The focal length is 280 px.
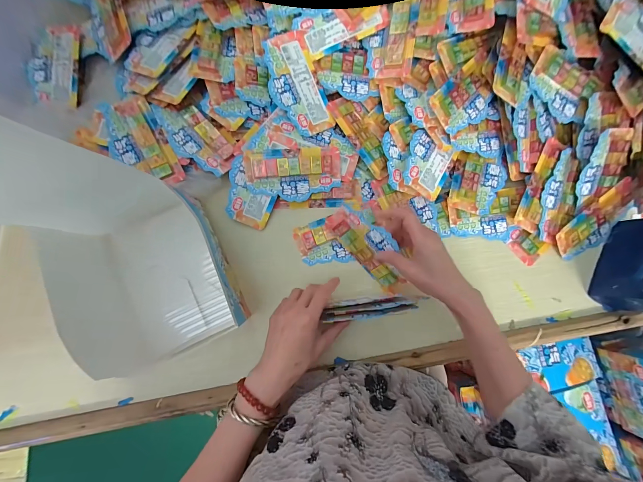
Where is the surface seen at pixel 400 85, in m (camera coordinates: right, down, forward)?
(0.122, -0.241, 0.426)

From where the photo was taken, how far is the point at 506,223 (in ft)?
1.469

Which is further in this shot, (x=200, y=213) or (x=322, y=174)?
(x=322, y=174)

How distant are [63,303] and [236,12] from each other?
46.2 centimetres

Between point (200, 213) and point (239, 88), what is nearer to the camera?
point (200, 213)

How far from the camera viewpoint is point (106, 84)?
0.434m

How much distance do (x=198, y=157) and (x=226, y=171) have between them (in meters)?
0.048

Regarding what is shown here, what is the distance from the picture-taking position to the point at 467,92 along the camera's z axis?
40.3 centimetres

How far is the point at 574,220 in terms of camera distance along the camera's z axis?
42.4 cm

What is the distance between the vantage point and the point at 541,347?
1.726 ft

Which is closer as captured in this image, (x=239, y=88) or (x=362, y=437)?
(x=362, y=437)

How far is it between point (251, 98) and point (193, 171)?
145 mm

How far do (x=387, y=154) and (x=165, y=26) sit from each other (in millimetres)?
393

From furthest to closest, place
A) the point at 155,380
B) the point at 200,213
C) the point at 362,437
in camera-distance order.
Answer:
1. the point at 155,380
2. the point at 200,213
3. the point at 362,437

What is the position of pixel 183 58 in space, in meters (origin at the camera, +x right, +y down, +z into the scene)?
(-0.208, -0.275, 0.415)

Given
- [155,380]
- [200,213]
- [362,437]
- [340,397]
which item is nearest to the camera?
[362,437]

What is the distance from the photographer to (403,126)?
431mm

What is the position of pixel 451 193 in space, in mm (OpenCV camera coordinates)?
(206, -75, 437)

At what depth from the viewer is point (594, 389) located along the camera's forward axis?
0.527 metres

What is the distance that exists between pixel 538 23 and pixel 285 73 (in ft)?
1.190

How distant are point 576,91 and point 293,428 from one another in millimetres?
595

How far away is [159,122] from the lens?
416mm

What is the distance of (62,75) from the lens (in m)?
0.425
